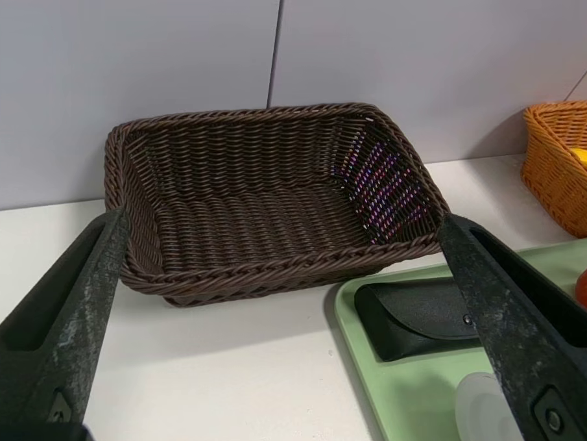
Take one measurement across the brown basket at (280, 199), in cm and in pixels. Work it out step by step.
Physical span ≈ 18.7 cm
Edge pixels: (264, 110), (288, 290)
Span in pixels = √((288 − 264)² + (290 − 110)²) = 182 px
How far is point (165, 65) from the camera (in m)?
0.38
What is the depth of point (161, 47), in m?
0.37
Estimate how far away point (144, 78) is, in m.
0.39
